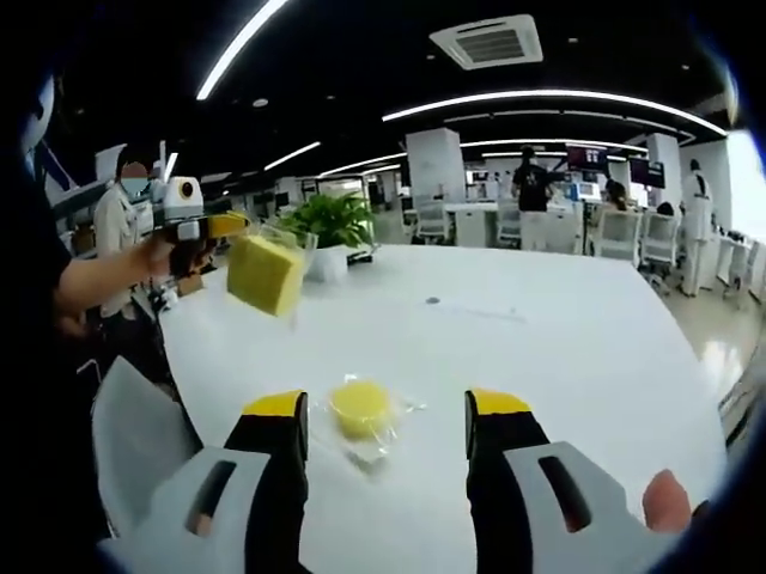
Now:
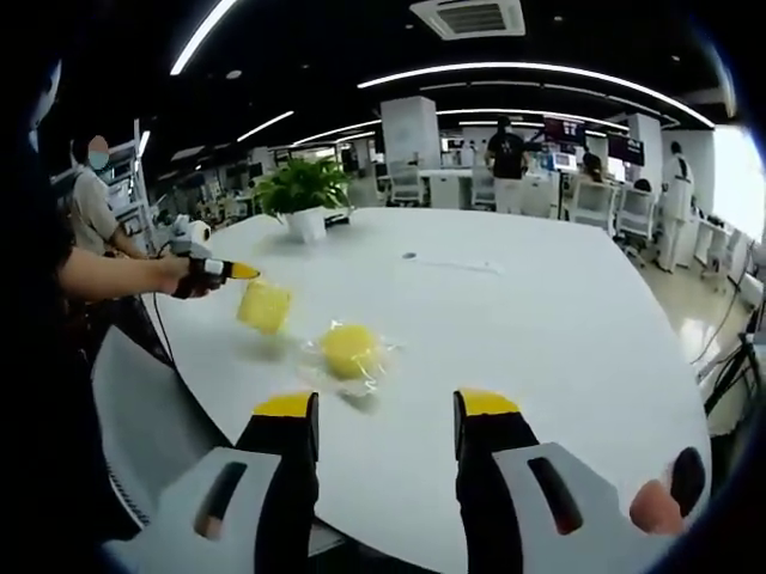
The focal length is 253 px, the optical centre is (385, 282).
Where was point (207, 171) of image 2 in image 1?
[234, 197]
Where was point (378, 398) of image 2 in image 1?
[389, 463]
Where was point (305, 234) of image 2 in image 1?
[326, 273]
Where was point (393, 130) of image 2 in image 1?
[418, 163]
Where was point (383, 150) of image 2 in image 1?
[409, 183]
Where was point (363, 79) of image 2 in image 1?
[387, 111]
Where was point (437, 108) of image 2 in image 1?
[461, 140]
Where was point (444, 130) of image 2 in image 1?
[468, 163]
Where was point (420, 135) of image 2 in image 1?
[445, 168]
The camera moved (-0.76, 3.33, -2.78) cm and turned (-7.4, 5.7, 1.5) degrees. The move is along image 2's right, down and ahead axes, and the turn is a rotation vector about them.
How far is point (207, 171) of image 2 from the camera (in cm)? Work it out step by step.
Match in image 1: (234, 197)
Lens distortion: too large to triangulate
Estimated depth: about 441.4 cm
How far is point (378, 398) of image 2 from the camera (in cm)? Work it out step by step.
Match in image 1: (389, 463)
Lens distortion: too large to triangulate
Estimated depth: about 29.5 cm
